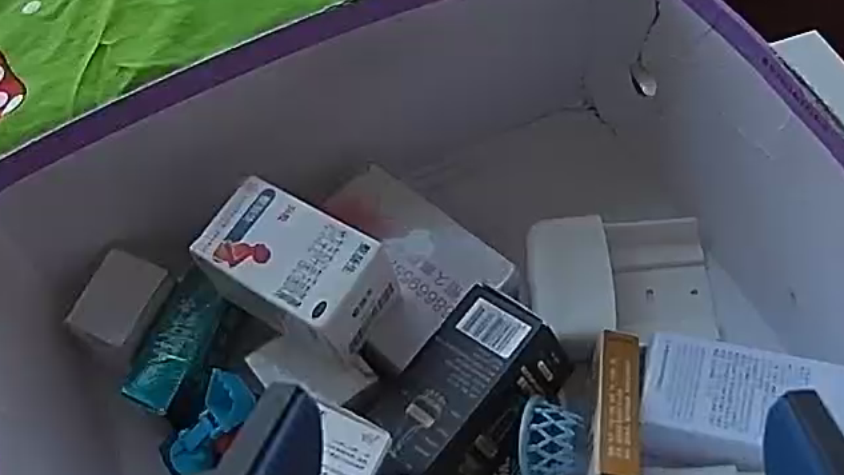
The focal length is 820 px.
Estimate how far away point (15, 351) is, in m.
0.26
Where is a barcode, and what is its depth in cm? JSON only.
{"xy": [483, 323], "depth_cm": 30.1}
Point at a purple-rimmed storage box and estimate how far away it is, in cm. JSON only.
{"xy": [550, 76], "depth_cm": 40.9}
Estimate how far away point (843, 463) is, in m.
0.10
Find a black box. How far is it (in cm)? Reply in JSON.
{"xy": [447, 414], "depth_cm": 28.0}
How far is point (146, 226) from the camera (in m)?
0.33
